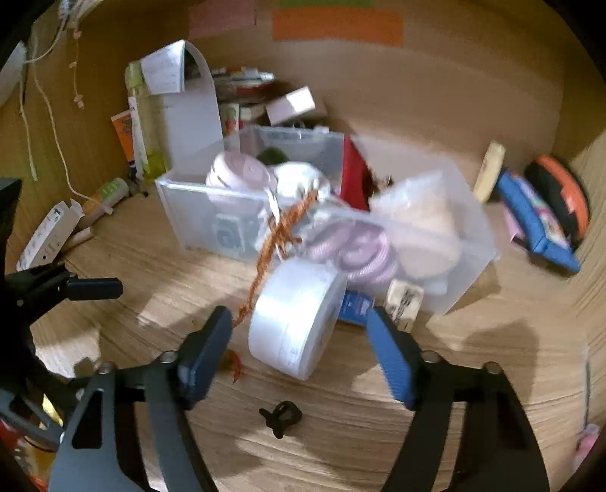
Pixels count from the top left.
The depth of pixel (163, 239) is 228 millimetres.
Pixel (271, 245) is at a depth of 118 millimetres.
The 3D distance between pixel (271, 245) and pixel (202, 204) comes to 82 millimetres.
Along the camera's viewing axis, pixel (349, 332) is 155 millimetres out.
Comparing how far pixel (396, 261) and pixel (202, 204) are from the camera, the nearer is pixel (396, 261).
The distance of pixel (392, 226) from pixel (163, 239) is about 228 millimetres.
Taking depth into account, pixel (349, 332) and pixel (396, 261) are 59 millimetres apart.
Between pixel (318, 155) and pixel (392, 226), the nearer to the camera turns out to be pixel (392, 226).
